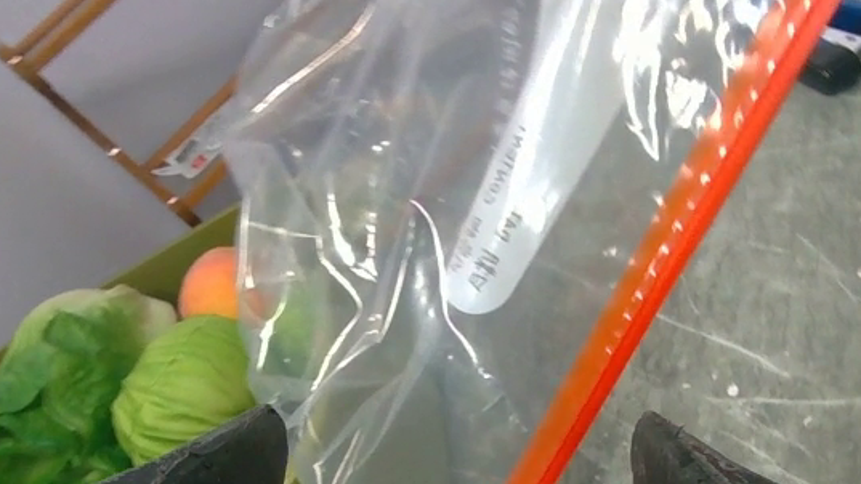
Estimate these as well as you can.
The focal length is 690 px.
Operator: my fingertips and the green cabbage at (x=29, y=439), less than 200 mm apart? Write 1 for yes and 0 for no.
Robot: 0
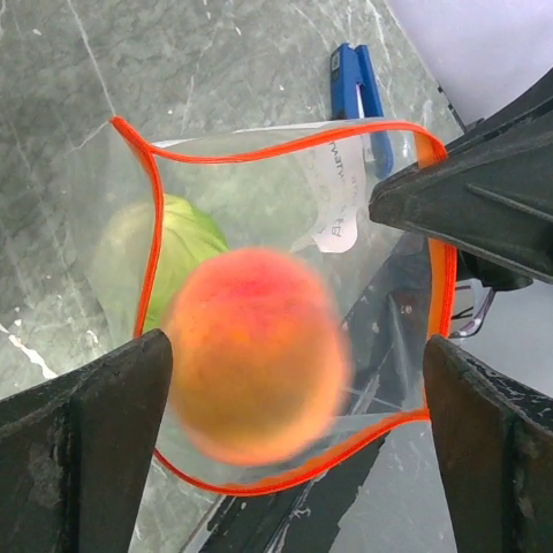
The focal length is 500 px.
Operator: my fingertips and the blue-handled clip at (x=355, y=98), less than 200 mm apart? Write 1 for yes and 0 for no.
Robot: 0
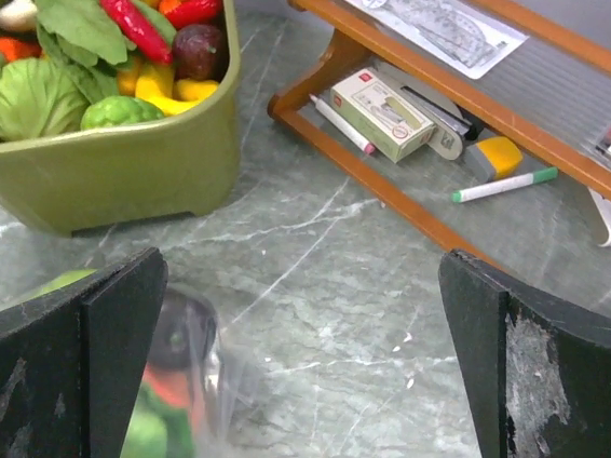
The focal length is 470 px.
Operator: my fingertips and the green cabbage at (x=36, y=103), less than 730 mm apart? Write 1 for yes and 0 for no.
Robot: 1
